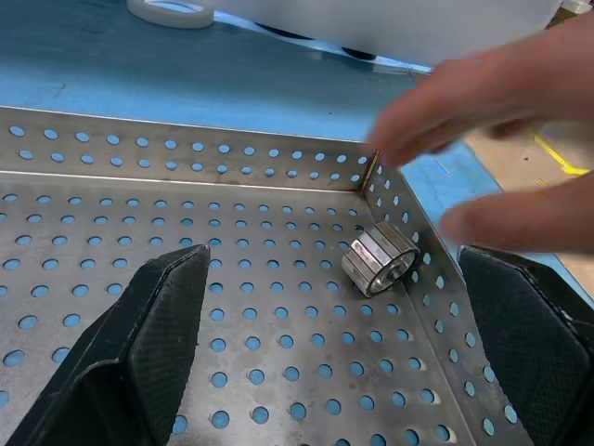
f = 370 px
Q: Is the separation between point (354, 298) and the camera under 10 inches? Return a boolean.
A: true
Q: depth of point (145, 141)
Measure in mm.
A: It's about 202 millimetres away.
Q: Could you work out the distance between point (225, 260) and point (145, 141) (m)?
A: I get 0.082 metres.
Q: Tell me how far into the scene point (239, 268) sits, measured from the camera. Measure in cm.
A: Looks like 18.6 centimetres.
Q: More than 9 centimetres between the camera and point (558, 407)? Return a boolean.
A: false
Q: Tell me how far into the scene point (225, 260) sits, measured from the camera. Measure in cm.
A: It's about 18.7 centimetres away.
